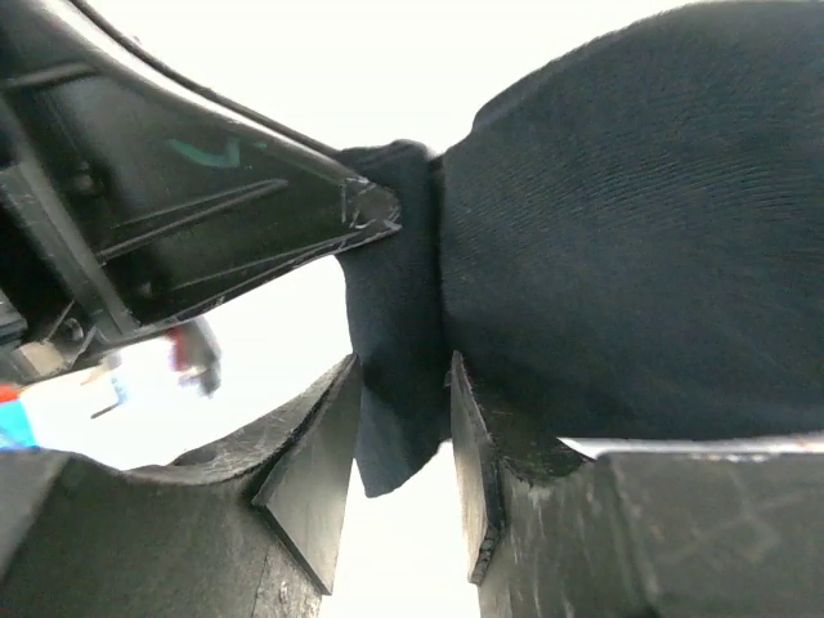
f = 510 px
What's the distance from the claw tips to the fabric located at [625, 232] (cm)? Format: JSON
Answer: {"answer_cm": 7.3}
